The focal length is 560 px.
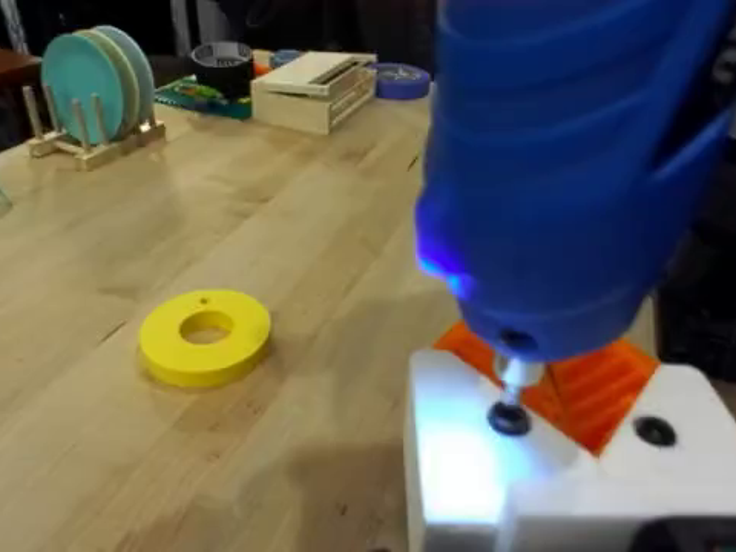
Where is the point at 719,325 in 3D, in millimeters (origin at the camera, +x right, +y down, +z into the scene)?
(271, 38, 420)

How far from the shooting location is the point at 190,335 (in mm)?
409

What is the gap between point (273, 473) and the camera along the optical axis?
0.32 m

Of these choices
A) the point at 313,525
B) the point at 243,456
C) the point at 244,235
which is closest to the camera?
the point at 313,525

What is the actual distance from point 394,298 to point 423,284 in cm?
3.4

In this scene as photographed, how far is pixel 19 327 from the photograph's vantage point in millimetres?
413

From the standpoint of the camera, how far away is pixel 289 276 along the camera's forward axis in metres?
0.48

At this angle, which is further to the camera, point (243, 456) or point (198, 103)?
point (198, 103)

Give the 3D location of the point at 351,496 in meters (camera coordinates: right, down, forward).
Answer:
(-0.009, 0.124, 0.314)

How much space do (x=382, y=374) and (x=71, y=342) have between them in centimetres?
22.1

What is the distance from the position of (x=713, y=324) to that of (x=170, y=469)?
399 mm

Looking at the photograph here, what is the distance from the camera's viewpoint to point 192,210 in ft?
1.85

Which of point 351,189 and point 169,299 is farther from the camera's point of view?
point 351,189

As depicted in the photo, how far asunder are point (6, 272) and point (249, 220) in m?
0.20

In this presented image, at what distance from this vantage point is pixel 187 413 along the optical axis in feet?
1.17

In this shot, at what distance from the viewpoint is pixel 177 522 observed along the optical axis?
296 mm

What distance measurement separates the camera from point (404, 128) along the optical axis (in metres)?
0.78

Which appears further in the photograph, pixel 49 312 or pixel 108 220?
pixel 108 220

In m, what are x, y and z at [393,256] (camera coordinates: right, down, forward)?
(0.024, -0.018, 0.516)

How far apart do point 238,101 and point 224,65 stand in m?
0.05

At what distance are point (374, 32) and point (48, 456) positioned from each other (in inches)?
61.73

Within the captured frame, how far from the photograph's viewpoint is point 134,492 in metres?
0.31

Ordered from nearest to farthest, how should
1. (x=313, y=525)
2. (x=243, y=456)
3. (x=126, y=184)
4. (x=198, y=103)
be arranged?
(x=313, y=525) < (x=243, y=456) < (x=126, y=184) < (x=198, y=103)
